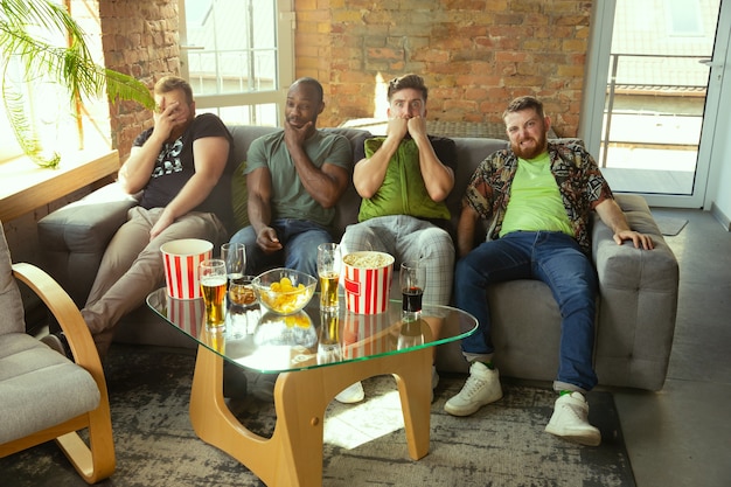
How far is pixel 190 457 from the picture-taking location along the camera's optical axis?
238 centimetres

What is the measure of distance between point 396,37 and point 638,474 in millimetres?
3677

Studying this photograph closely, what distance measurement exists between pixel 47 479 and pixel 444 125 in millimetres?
3607

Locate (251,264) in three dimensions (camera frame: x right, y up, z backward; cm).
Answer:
(-44, -8, -298)

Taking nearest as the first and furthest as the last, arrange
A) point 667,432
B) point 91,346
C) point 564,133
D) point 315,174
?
point 91,346, point 667,432, point 315,174, point 564,133

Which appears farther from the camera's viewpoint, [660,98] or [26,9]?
[660,98]

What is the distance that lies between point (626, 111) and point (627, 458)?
11.6 feet

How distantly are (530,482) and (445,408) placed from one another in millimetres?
465

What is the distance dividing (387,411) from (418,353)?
40 centimetres

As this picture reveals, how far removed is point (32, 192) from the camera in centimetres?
314

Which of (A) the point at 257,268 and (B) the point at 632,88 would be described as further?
(B) the point at 632,88

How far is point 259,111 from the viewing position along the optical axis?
5.30 metres

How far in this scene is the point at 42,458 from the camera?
239 centimetres

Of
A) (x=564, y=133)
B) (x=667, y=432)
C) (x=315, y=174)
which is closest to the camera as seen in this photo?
(x=667, y=432)

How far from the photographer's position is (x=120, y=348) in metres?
3.11

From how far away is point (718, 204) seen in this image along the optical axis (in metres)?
5.16

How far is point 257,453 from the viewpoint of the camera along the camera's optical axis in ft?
7.31

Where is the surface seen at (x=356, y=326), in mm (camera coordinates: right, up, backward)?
(-25, -236, -2184)

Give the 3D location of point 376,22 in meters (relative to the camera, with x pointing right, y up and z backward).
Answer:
(0.08, 1.52, -5.29)

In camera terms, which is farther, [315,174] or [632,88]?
[632,88]

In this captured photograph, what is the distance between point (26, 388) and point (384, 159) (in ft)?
5.19

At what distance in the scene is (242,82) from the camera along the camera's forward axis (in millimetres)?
5129

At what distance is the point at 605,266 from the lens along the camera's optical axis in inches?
106
